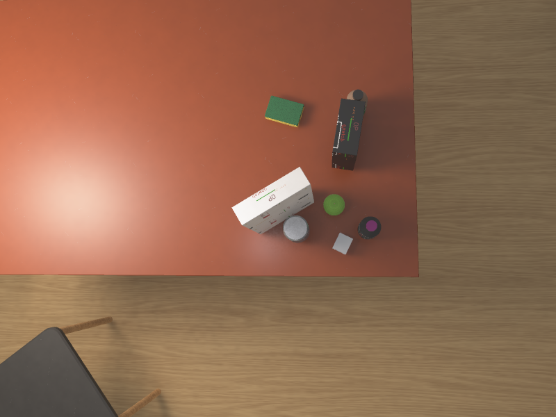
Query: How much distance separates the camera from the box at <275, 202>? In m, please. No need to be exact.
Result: 1.2 meters
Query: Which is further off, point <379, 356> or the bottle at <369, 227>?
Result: Point <379, 356>
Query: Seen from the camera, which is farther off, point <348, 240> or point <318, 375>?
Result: Point <318, 375>
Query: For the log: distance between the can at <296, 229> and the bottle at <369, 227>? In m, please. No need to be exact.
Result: 0.2 meters
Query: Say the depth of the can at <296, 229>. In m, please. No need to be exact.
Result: 1.4 meters
